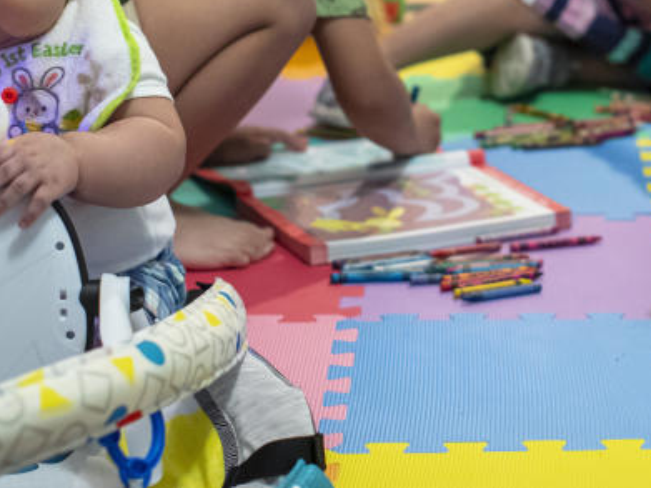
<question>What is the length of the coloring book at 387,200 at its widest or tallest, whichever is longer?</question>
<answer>0.36 m</answer>
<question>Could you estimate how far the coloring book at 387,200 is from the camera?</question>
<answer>2.52 m</answer>
